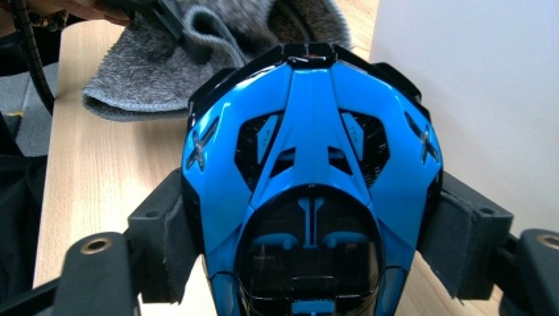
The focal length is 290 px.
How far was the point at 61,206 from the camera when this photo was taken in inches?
8.65

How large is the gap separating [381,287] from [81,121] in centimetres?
31.0

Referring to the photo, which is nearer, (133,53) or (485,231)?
(485,231)

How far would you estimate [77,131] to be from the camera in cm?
27.2

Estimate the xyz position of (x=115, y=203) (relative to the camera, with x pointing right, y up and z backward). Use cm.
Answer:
(-12.6, -3.5, -22.0)

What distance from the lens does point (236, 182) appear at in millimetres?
70

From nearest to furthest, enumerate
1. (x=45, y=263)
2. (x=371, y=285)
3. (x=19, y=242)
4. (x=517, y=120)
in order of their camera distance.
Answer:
(x=371, y=285) → (x=517, y=120) → (x=45, y=263) → (x=19, y=242)

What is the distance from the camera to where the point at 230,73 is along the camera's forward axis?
0.074m

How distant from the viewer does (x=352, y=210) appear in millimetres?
71

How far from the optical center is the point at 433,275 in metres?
0.179

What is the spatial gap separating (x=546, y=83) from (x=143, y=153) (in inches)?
10.81

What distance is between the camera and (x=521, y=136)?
0.152m

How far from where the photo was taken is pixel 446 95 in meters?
0.188

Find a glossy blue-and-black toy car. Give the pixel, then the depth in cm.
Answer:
(310,178), 6.9 cm

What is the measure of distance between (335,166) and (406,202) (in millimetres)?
22

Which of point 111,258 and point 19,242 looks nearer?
point 111,258

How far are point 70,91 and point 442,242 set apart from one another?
1.224ft

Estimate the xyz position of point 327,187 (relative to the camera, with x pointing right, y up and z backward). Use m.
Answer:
(0.012, -0.007, -0.070)
